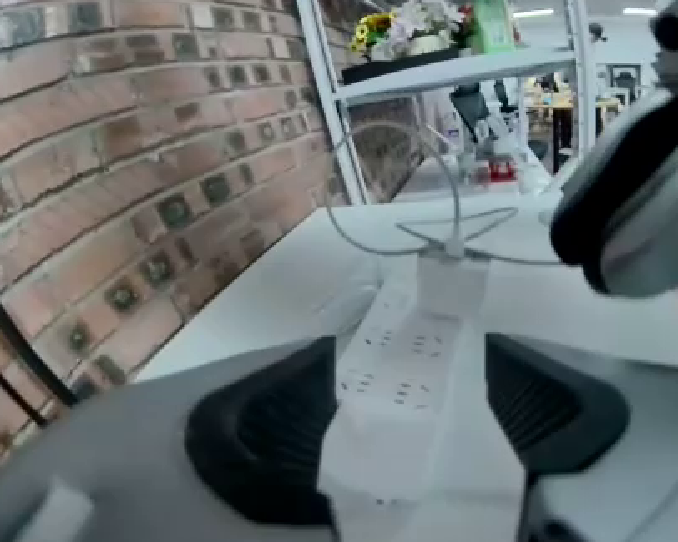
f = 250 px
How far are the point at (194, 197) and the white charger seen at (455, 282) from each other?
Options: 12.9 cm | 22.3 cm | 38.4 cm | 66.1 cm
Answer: 38.4 cm
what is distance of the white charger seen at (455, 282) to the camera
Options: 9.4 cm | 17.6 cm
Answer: 17.6 cm
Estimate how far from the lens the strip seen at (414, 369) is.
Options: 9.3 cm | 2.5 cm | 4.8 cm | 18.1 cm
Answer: 18.1 cm
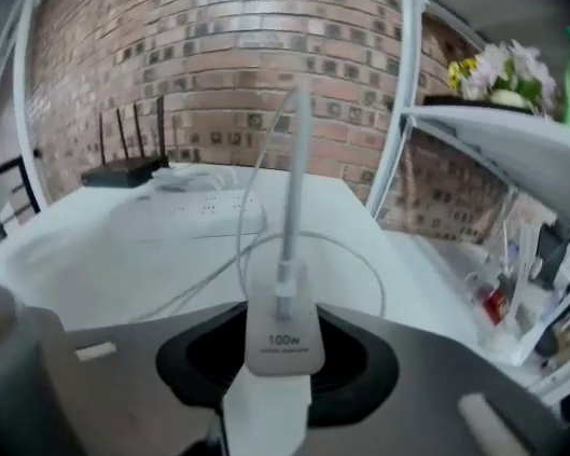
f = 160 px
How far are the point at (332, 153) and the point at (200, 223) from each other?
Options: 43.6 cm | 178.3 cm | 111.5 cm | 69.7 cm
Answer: 43.6 cm
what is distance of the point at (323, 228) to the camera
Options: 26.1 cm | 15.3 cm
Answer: 26.1 cm
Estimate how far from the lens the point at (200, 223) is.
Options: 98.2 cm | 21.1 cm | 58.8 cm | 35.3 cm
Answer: 21.1 cm
